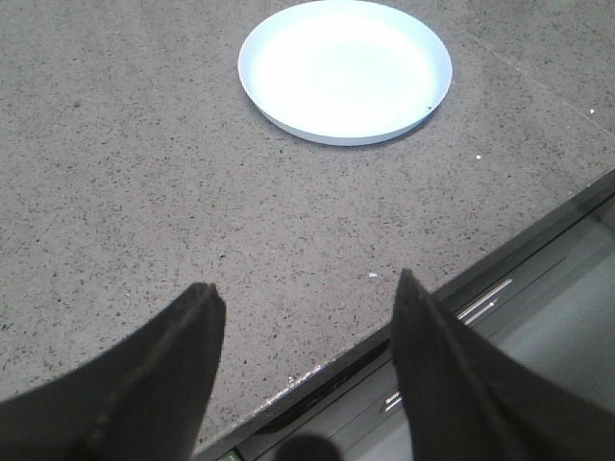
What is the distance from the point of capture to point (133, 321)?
0.29m

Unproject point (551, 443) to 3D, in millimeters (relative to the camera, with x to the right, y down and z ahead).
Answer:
(31, 30, 61)

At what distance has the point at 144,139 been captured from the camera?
38.2 cm

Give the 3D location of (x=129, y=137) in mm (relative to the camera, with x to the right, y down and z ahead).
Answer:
(-145, -58, 383)

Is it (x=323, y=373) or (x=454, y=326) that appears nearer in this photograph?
(x=454, y=326)

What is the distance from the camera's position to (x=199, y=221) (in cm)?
33.6

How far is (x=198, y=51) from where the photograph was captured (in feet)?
1.47

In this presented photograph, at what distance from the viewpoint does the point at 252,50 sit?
424 mm

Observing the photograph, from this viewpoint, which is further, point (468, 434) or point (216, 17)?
point (216, 17)

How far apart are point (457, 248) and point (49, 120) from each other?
1.115 ft

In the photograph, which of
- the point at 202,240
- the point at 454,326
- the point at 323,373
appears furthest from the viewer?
the point at 202,240

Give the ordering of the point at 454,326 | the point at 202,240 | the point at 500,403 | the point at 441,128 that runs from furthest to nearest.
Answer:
1. the point at 441,128
2. the point at 202,240
3. the point at 454,326
4. the point at 500,403

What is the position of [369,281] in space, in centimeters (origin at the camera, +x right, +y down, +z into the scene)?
(4.0, 4.8, 30.9)

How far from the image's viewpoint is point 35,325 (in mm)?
292

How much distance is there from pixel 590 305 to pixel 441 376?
125.9 centimetres

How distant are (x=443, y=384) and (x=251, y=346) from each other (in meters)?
0.21

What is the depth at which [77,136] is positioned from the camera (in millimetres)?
383

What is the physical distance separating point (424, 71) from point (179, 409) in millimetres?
386

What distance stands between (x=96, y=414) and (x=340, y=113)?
34.8 cm

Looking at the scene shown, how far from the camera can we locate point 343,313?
296 mm

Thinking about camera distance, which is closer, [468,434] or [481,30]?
[468,434]

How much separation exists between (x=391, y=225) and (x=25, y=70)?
0.36 metres

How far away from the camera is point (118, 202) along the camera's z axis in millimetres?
346
